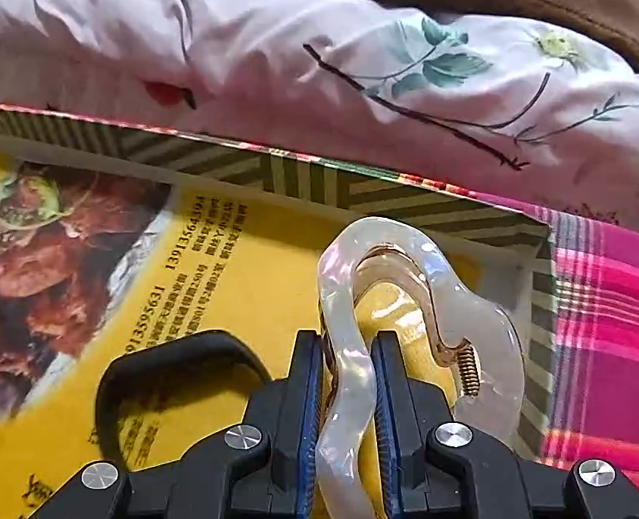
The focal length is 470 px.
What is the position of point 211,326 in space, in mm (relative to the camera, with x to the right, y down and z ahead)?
(-39, 25, 167)

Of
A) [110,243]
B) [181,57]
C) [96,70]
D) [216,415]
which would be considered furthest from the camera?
[96,70]

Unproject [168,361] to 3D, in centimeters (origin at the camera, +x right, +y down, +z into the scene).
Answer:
(-4.9, 3.3, 14.3)

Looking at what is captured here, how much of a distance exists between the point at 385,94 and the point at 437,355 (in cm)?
26.8

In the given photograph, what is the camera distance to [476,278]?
16.7 cm

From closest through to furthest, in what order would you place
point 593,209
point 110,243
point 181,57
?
1. point 110,243
2. point 593,209
3. point 181,57

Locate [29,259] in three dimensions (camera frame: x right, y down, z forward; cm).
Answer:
(-13.3, 0.2, 18.4)

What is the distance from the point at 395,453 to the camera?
0.256 ft

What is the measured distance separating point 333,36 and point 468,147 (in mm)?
136

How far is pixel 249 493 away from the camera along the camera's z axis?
0.238 feet

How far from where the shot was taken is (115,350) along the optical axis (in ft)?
0.533

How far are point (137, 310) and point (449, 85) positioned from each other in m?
0.265

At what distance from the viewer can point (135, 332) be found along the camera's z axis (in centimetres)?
16.6

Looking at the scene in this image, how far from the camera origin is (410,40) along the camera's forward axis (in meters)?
0.325

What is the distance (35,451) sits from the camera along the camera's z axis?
0.143m

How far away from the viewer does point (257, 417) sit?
89 millimetres

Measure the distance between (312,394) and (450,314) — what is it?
4.3 cm

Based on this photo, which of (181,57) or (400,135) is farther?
(181,57)

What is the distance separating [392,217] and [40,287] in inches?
5.93

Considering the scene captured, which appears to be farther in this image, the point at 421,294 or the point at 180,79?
the point at 180,79

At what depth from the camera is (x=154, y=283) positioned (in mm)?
176

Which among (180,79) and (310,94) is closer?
(310,94)

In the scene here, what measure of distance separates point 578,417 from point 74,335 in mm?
194
